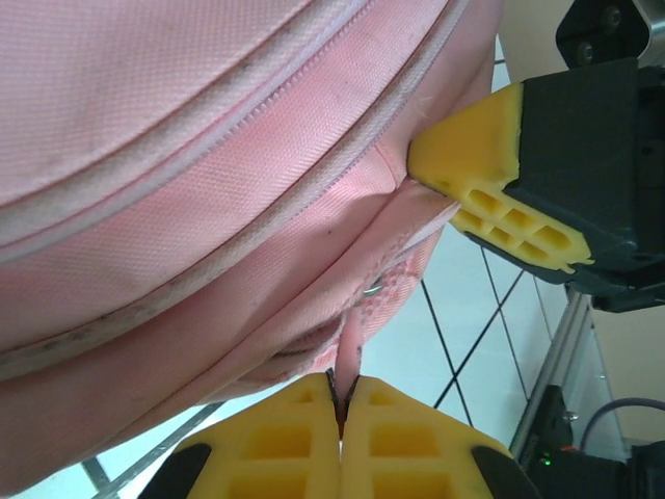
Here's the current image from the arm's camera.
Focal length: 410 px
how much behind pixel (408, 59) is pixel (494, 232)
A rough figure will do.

44 mm.

